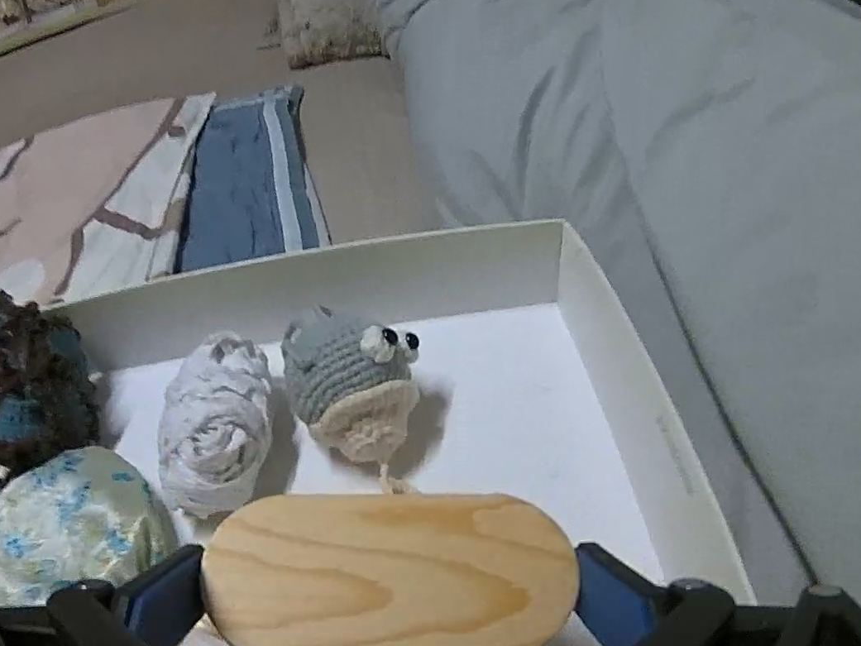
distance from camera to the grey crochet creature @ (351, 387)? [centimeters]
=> 23cm
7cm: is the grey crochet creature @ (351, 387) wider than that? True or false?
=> False
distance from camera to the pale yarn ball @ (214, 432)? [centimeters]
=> 22cm
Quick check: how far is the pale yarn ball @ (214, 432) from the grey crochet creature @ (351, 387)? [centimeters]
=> 5cm
